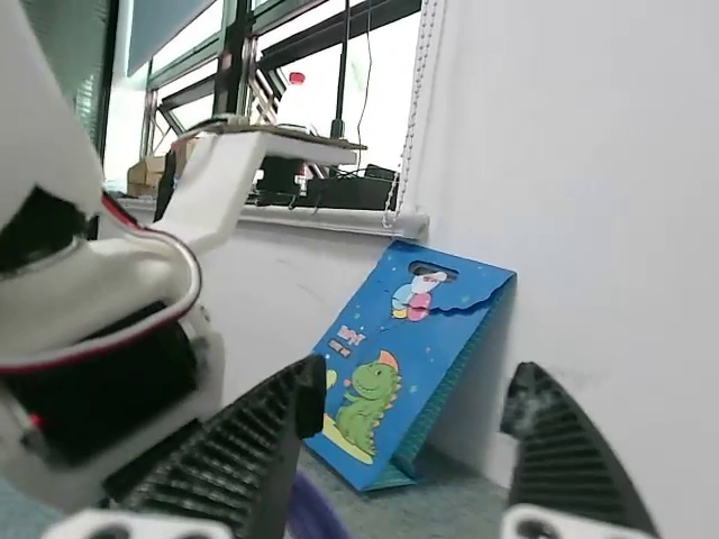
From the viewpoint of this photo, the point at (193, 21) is 146.2 centimeters away.
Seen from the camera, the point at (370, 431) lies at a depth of 50.4 centimeters.
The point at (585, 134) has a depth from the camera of 47.8 centimeters.
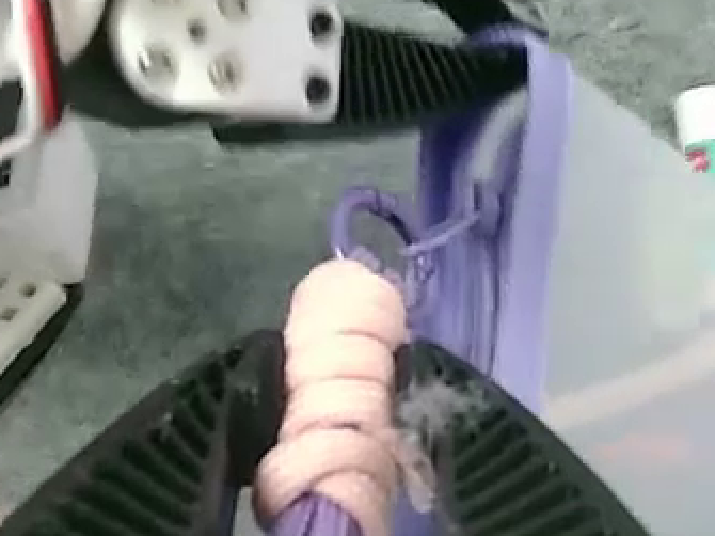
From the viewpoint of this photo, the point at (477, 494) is 10.3 centimeters away.
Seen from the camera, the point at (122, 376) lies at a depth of 31.3 centimeters.
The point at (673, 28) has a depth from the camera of 37.5 centimeters.
